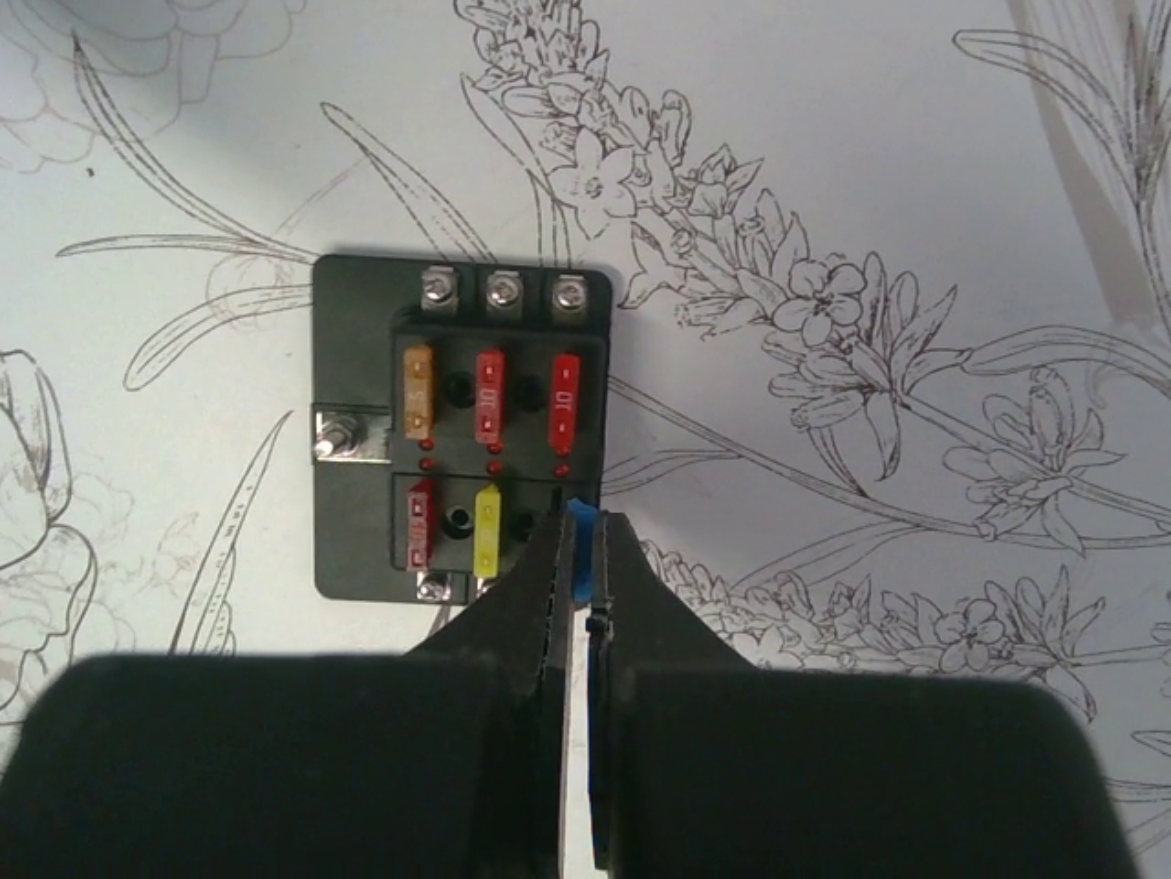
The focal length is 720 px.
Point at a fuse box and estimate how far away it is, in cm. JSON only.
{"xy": [461, 370], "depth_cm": 15.4}
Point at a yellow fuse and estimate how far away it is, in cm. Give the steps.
Location: (485, 544)
Edge pixels: (487, 488), (487, 577)
Size in the image = 577 - 488 = 89 px
Physical size ~ 2.0 cm
Distance = focal length * physical size / size in the image = 720 * 2.0 / 89 = 16.2 cm
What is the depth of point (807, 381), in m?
0.180
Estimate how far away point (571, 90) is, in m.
0.165
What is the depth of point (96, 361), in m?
0.174
